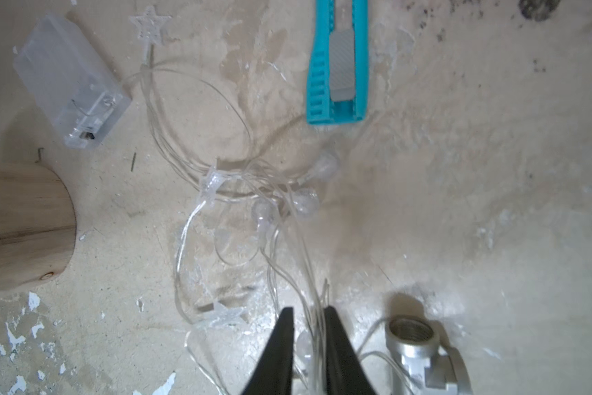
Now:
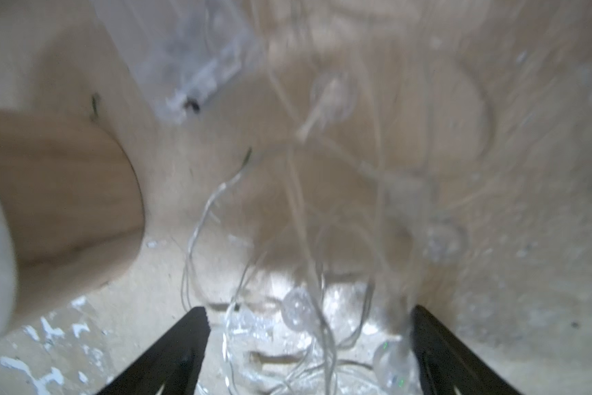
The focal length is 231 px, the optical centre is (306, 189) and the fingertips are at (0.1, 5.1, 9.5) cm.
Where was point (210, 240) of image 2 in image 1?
[117, 221]
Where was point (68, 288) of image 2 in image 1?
[15, 261]
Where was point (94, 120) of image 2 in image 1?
[38, 162]
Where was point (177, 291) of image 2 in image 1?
[102, 266]
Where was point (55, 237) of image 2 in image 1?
[3, 224]
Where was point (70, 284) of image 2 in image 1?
[17, 260]
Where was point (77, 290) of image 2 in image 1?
[23, 266]
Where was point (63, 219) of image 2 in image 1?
[9, 214]
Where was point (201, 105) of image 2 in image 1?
[95, 134]
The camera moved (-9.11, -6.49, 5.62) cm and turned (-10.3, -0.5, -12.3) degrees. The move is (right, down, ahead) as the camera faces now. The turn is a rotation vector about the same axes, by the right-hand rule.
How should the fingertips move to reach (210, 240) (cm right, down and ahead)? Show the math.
In image 1: (117, 221)
Lens distortion: small
Corrected for the turn = (117, 221) rotated by (10.3, 0.5, 12.3) degrees = (121, 139)
Parallax in y = 139 - 240 = -101 px
Pixels from centre = 139 - 189 = -50 px
Depth = (focal length × move down - pixels from centre × move ahead) / parallax = (231 × (-6.49) - (-50) × 5.62) / (-101) = (-1499.19 - (-281)) / (-101) = -1218.19 / (-101) = 12.1 cm
Right of the camera ≈ -5.0 cm
Down from the camera ≈ 2.5 cm
Offset = (right, down, depth) - fingertips = (-5.0, 2.5, 12.1) - (0.1, 5.1, 9.5) = (-5.1, -2.6, 2.6) cm
Is that point where the fingertips would close? no
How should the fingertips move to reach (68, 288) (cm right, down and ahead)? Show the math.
In image 1: (15, 261)
Lens distortion: small
Corrected for the turn = (15, 261) rotated by (10.3, 0.5, 12.3) degrees = (20, 156)
Parallax in y = 156 - 288 = -132 px
Pixels from centre = 156 - 189 = -33 px
Depth = (focal length × move down - pixels from centre × move ahead) / parallax = (231 × (-6.49) - (-33) × 5.62) / (-132) = (-1499.19 - (-185.46)) / (-132) = -1313.73 / (-132) = 10.0 cm
Right of the camera ≈ -10.4 cm
Down from the camera ≈ 4.0 cm
Offset = (right, down, depth) - fingertips = (-10.4, 4.0, 10.0) - (0.1, 5.1, 9.5) = (-10.5, -1.1, 0.5) cm
Is that point where the fingertips would close? no
